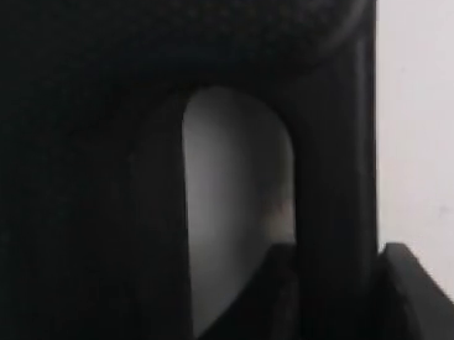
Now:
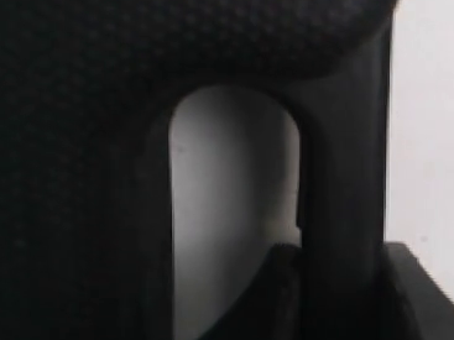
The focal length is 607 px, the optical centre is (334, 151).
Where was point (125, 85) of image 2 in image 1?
moved
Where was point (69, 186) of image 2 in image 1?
moved
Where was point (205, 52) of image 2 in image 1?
moved
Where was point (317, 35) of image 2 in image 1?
moved
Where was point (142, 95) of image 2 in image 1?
moved
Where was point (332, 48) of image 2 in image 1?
moved
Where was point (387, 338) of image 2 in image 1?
on the gripper
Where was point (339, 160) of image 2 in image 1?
moved
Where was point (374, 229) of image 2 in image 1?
moved
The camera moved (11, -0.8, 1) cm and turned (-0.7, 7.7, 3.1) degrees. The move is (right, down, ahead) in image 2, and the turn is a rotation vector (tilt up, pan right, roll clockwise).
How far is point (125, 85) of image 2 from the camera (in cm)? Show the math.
Match in image 1: it moved, so can't triangulate
Estimated depth ≈ 7.4 cm
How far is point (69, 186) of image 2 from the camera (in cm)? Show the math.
Match in image 1: it moved, so can't triangulate
Estimated depth ≈ 7.5 cm
